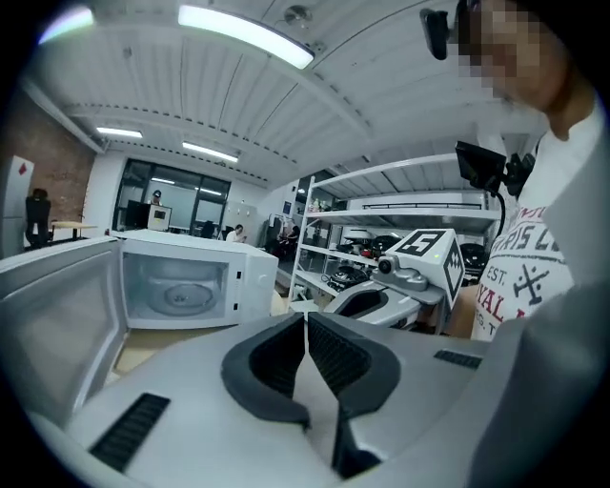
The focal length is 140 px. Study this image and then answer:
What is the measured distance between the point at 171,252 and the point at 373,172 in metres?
1.664

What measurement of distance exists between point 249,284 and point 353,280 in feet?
4.180

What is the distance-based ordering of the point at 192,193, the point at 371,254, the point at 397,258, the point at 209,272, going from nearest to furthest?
the point at 397,258 < the point at 209,272 < the point at 371,254 < the point at 192,193

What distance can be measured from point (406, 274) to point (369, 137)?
2.563 meters

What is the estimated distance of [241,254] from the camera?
0.406 m

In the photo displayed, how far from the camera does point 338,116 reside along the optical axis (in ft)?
5.737

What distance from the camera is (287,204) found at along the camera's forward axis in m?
5.525

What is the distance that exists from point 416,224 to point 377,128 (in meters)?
1.737

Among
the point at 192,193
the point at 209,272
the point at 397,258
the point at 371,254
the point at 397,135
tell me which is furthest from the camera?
the point at 192,193

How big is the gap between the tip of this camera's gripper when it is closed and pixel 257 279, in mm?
365

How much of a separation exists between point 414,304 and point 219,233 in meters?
5.162

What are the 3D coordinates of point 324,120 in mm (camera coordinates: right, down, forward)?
(315, -1983, 1890)

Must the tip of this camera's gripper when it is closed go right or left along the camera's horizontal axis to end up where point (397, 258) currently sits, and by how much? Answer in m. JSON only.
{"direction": "right", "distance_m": 0.122}

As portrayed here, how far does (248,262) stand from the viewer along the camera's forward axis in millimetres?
414

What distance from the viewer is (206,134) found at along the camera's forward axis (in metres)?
2.219

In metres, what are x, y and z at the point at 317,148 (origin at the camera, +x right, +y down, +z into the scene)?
(0.268, -1.987, 2.664)

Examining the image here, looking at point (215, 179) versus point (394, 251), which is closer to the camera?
point (394, 251)

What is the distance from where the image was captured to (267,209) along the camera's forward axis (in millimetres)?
5168

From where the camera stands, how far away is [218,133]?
7.706 feet

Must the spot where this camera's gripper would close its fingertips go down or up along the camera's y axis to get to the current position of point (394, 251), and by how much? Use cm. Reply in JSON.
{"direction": "up", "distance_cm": 4.2}

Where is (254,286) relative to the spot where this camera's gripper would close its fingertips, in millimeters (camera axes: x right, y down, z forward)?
(-168, 81, 321)

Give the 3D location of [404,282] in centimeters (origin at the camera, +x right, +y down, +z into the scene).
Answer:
(12.4, 4.8, 15.6)

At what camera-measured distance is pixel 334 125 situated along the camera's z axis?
1.957m

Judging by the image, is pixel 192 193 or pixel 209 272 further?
pixel 192 193

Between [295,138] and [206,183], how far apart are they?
11.990ft

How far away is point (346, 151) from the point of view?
2.554 m

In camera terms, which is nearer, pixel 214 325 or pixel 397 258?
pixel 397 258
